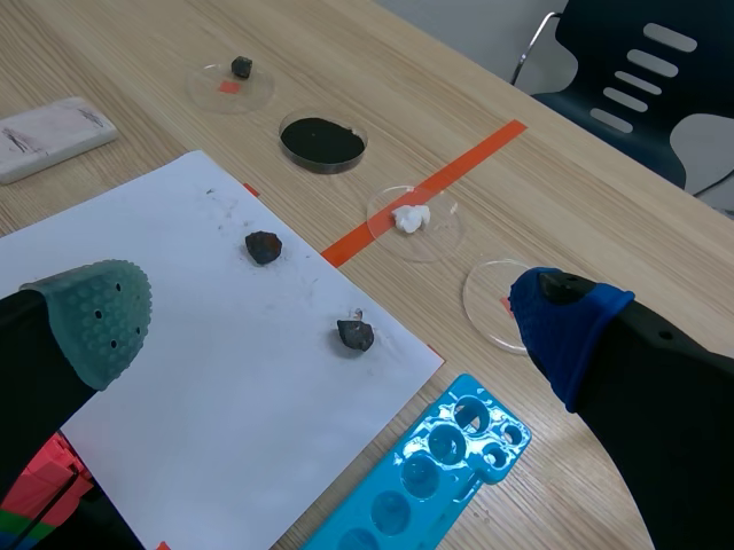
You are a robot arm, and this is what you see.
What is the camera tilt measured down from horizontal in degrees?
54

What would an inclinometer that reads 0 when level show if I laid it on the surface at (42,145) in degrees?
2

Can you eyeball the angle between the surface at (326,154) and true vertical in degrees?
87

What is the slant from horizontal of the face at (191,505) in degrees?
1

